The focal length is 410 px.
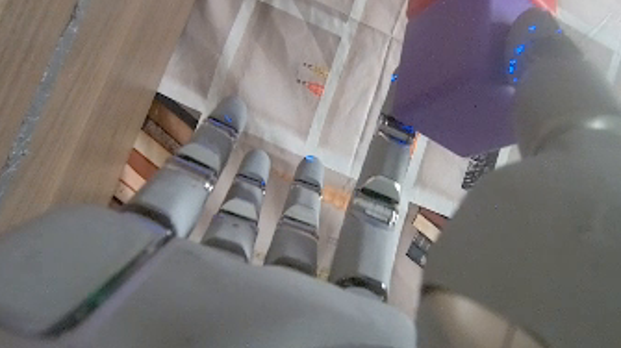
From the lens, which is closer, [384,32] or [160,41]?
[160,41]

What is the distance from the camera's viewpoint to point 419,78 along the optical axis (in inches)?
5.44

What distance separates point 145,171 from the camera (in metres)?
0.56

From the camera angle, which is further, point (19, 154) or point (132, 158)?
point (132, 158)

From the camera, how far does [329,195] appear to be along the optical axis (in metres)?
0.59

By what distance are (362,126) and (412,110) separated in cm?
46.5

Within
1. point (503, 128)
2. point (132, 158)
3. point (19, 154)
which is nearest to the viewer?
point (503, 128)

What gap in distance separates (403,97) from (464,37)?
0.03 metres

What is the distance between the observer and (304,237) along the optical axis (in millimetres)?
147

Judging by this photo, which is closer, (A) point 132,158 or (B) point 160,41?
(B) point 160,41

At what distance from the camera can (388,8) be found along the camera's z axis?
1.947 feet

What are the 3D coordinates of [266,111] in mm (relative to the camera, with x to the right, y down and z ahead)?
(-58, -81, 583)

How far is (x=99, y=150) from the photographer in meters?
0.45

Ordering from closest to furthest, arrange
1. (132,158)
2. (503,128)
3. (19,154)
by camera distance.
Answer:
(503,128), (19,154), (132,158)

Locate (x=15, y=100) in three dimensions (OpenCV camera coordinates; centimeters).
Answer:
(-18.5, -4.4, 28.1)

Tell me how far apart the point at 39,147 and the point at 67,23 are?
90 mm

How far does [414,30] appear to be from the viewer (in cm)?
15.0

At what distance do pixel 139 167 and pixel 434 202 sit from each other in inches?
16.28

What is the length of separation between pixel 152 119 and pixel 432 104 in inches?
19.62

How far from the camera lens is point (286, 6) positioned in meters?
0.59

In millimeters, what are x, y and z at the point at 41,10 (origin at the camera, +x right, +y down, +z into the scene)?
(-165, -94, 271)

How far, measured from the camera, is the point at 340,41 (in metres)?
0.59

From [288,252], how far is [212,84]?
47.6 centimetres
